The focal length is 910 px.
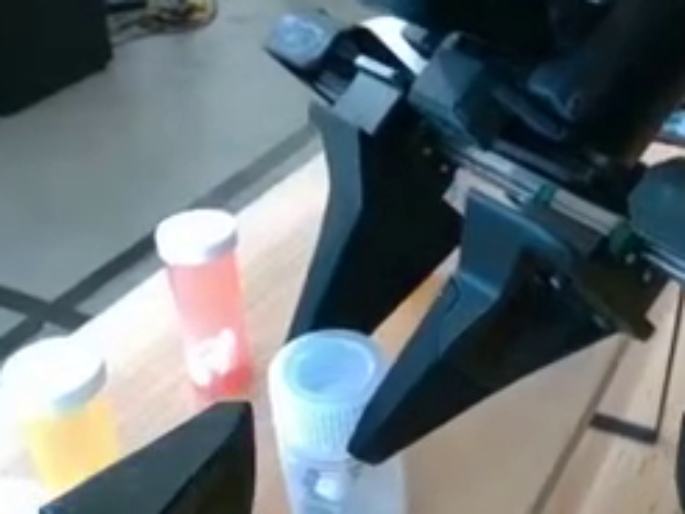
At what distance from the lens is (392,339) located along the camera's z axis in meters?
0.355

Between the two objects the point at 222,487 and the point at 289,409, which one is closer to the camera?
the point at 222,487

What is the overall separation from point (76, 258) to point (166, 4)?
2.110 m

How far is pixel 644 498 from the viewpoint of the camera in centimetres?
46.2

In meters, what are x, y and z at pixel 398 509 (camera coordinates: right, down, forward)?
(0.017, 0.074, 0.261)

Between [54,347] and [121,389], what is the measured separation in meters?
0.088

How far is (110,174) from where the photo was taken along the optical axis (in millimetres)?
2915

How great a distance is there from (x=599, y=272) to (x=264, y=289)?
19.5cm

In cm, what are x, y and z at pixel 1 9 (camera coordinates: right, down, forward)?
(-118.9, -86.4, 328.7)

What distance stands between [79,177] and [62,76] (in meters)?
0.848

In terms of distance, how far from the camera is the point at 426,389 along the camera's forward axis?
235 millimetres

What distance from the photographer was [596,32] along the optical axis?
222 millimetres

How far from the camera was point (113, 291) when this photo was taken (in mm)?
2298

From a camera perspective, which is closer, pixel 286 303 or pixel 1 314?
pixel 286 303

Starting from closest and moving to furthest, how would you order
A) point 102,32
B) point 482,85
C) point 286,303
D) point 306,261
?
point 482,85
point 286,303
point 306,261
point 102,32

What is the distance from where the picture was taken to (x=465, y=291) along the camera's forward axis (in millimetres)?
234

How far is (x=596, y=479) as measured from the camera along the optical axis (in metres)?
0.477
